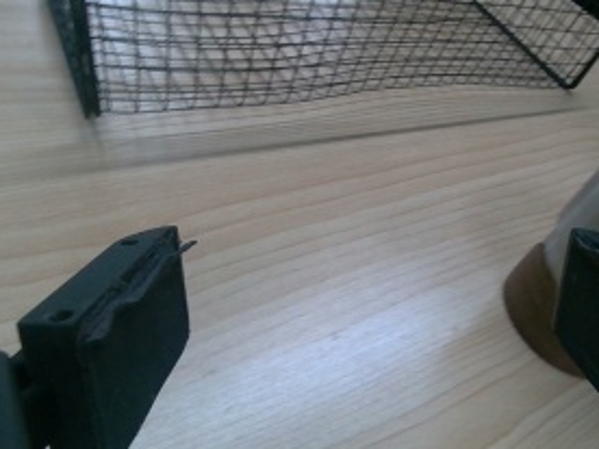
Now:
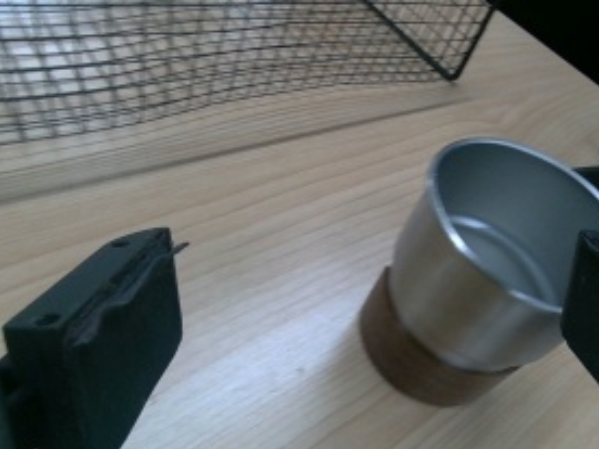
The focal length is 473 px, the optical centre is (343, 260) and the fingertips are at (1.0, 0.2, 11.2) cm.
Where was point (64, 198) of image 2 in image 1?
[247, 158]
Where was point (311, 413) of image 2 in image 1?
[454, 373]
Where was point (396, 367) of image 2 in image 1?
[542, 337]
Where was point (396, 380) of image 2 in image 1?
[540, 349]
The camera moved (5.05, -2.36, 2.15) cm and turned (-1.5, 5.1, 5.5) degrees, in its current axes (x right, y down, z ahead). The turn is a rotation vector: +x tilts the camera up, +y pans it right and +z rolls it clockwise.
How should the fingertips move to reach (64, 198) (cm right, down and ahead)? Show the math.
Match in image 1: (247, 158)
Lens distortion: small
Corrected for the turn = (247, 158) rotated by (1.5, -5.1, -5.5) degrees = (191, 154)
Shift in x = 191 − 64 = 127 px
Pixels from centre = 191 − 343 = -152 px
Depth = (focal length × move right − pixels from centre × move ahead) / shift = (473 × 5.05 − (-152) × 2.15) / 127 = (2388.65 − (-326.8)) / 127 = 2715.45 / 127 = 21.4 cm
Right of the camera ≈ -12.8 cm
Down from the camera ≈ -2.8 cm
Offset = (right, down, depth) − fingertips = (-12.8, -2.8, 21.4) − (1.0, 0.2, 11.2) = (-13.8, -3.0, 10.2) cm
Is that point where the fingertips would close? no
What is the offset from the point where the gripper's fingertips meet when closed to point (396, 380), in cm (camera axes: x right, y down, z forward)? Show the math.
Match in image 1: (540, 349)
Lens distortion: small
Corrected for the turn = (540, 349) rotated by (1.5, -5.1, -5.5) degrees = (498, 317)
Shift in x = 498 − 396 = 102 px
Pixels from centre = 498 − 343 = 155 px
Depth = (focal length × move right − pixels from centre × move ahead) / shift = (473 × 5.05 − 155 × 2.15) / 102 = (2388.65 − 333.25) / 102 = 2055.4 / 102 = 20.2 cm
Right of the camera = (x − centre x) × depth / focal length = (396 − 343) × 20.2 / 473 = 2.3 cm
Down from the camera = (y − centre y) × depth / focal length = (380 − 260) × 20.2 / 473 = 5.1 cm
Offset = (right, down, depth) − fingertips = (2.3, 5.1, 20.2) − (1.0, 0.2, 11.2) = (1.3, 4.9, 9.0) cm
Is that point where the fingertips would close? no
